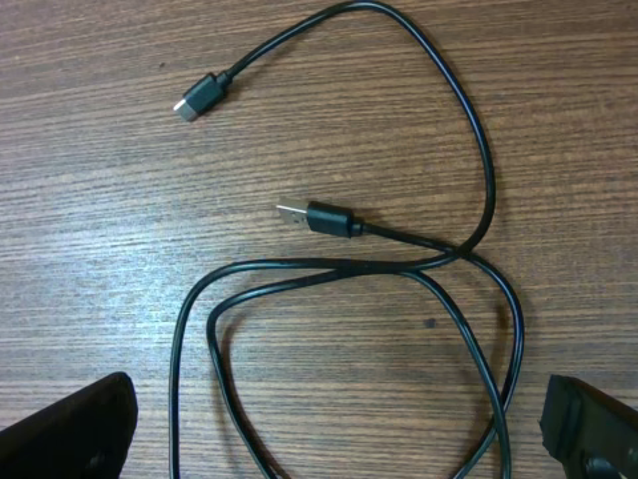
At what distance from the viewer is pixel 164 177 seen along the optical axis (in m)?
0.19

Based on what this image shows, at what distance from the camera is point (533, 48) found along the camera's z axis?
0.510 feet

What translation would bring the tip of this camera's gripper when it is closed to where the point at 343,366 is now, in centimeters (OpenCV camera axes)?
(0.4, 1.4, 6.9)

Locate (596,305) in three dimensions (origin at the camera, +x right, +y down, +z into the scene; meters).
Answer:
(0.096, 0.023, 0.143)

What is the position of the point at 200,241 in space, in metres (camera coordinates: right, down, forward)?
(-0.050, 0.001, 0.185)

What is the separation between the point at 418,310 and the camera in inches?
6.23

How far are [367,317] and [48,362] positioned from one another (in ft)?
0.48

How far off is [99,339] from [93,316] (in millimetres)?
11

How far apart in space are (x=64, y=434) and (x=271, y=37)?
16.3 cm

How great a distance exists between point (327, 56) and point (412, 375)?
130 millimetres

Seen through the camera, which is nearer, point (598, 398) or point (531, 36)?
point (598, 398)

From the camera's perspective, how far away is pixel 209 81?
17.9 cm

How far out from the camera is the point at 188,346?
18.2 cm

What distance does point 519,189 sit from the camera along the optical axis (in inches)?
6.01

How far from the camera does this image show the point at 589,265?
144 millimetres

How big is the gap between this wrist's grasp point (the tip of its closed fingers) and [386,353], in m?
0.07

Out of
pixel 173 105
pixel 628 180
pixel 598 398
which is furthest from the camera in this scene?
pixel 173 105

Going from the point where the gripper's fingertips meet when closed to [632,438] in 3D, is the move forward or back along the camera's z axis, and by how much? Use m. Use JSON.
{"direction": "back", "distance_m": 0.028}

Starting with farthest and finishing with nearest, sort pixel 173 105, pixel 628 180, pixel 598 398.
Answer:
pixel 173 105, pixel 628 180, pixel 598 398

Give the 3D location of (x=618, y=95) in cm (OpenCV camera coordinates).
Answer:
(10.7, -5.2, 14.6)

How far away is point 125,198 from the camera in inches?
7.71

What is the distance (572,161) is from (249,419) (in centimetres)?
15.6

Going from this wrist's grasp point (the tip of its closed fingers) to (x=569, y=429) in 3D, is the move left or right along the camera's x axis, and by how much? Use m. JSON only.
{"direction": "right", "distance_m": 0.046}

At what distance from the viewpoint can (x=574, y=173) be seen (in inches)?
5.83

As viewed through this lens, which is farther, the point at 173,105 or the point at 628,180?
the point at 173,105

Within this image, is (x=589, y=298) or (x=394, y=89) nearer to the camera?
(x=589, y=298)

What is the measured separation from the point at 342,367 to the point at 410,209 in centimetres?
6.5
